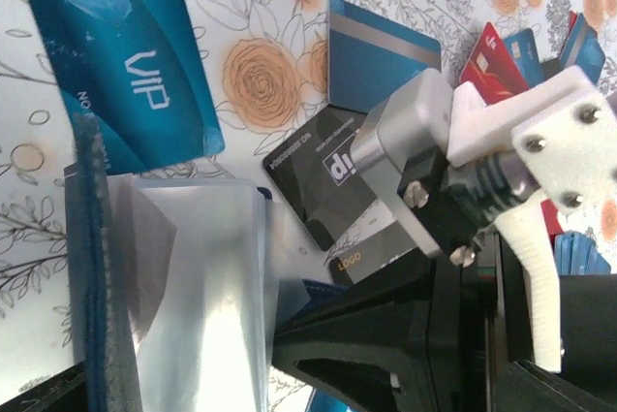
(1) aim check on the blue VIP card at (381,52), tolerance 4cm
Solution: No
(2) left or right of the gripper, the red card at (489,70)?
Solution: Right
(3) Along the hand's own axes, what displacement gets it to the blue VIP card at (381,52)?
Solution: 3.9cm to the right, then 6.4cm up, then 16.9cm forward
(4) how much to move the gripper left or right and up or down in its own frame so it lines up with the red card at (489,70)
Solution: 11.8cm to the right, then 5.2cm up
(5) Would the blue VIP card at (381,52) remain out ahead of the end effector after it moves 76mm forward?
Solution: Yes
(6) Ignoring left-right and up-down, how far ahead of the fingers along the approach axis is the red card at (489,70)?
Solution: 21.6cm
